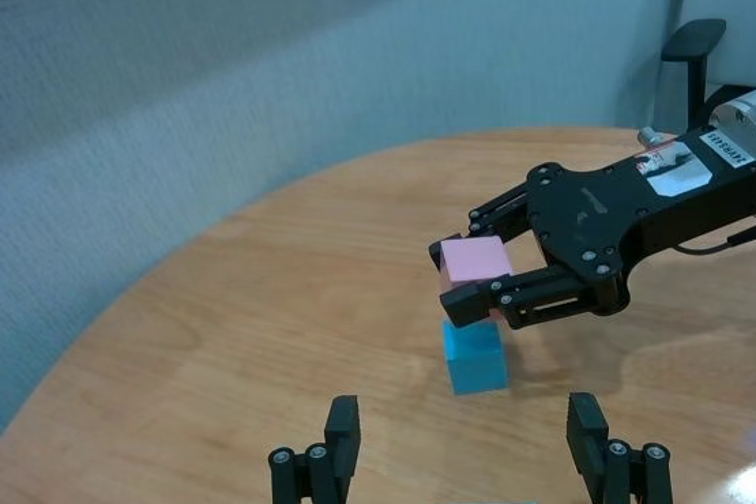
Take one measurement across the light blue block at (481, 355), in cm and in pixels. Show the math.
Physical size ≈ 3.2 cm
Opposite edges: (444, 359), (506, 354)
Apparent size = √((506 - 444)² + (359 - 354)²) = 62 px
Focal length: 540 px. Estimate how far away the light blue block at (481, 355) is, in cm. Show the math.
Distance from the camera = focal length · physical size / apparent size = 540 · 3.2 / 62 = 27.9 cm
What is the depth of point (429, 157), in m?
0.518
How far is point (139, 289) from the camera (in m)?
0.428
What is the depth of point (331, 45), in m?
0.534
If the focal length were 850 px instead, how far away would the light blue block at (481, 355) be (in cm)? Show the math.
Distance from the camera = focal length · physical size / apparent size = 850 · 3.2 / 62 = 43.9 cm
